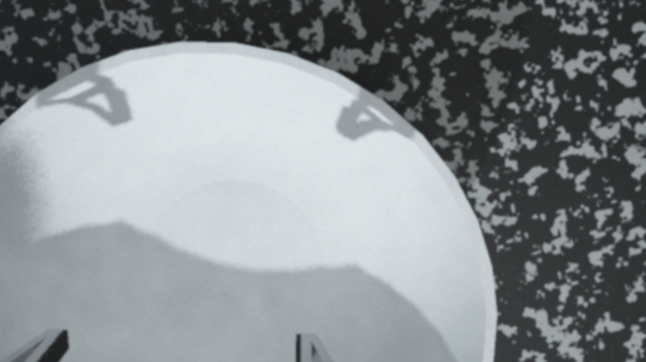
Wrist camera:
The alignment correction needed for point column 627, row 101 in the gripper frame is fifteen centimetres to the right and six centimetres up.
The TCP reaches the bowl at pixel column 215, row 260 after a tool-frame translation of zero centimetres to the right, zero centimetres up and five centimetres forward.
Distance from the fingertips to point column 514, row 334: thirteen centimetres.
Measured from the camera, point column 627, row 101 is nineteen centimetres away.
